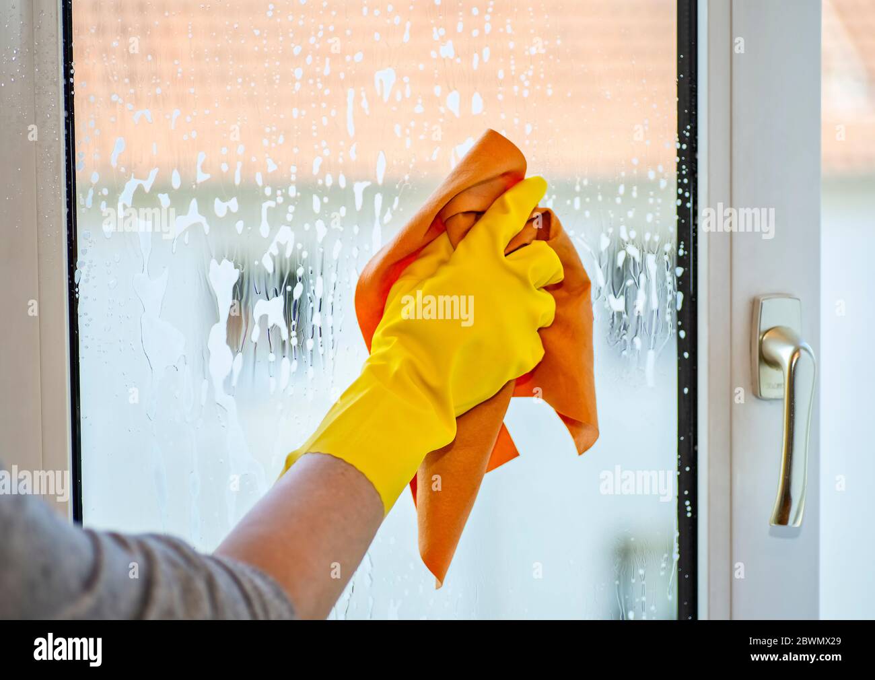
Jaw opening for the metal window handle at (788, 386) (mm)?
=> 35 millimeters
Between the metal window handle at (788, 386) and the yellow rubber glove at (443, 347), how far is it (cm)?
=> 22.7 centimeters
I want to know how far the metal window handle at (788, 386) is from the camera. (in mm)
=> 634 millimeters
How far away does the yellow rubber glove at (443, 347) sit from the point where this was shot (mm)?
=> 604 millimeters
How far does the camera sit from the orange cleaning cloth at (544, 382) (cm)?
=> 64.1 centimeters
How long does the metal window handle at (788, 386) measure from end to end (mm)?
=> 151 millimeters
